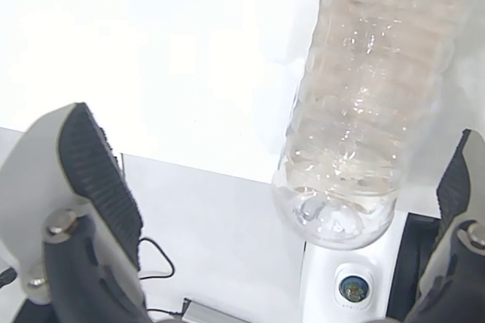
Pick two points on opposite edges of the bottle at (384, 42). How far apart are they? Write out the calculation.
Actual size ≈ 6.1 cm
Opposite edges: (317, 20), (447, 64)
Size in the image = √((447 − 317)² + (64 − 20)²) = 137 px
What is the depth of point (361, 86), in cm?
15.5
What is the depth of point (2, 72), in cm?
26.4
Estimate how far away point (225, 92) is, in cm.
23.1
